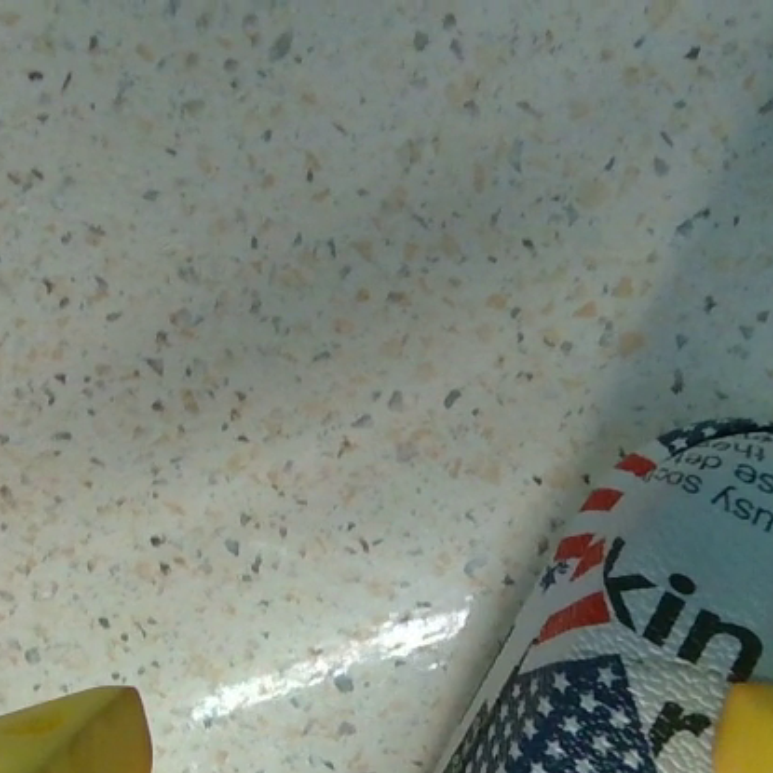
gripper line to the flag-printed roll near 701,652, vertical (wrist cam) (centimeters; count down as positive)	-0.8
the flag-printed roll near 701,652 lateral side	right
